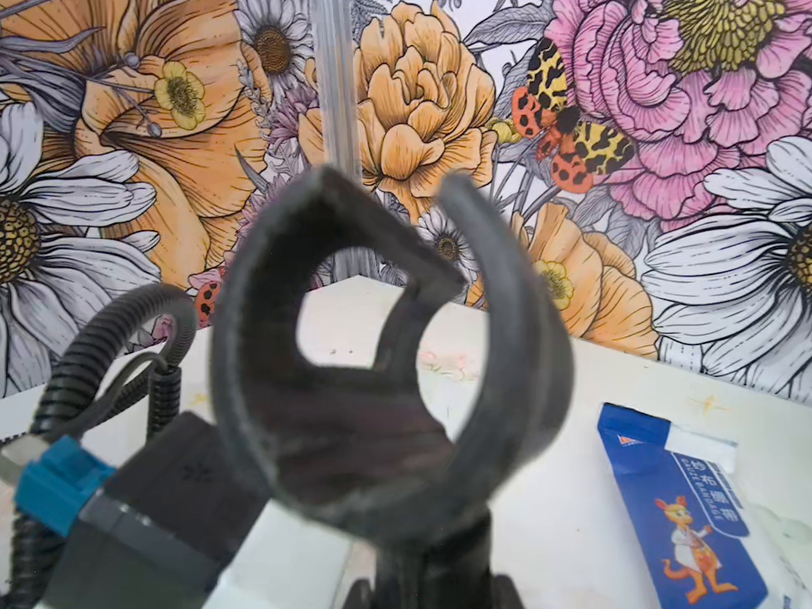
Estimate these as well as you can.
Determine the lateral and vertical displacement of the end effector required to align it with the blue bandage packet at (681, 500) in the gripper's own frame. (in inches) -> Right: 5.6 inches, down: 4.1 inches.
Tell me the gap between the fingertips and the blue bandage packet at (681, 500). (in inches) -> Approximately 8.7 inches.
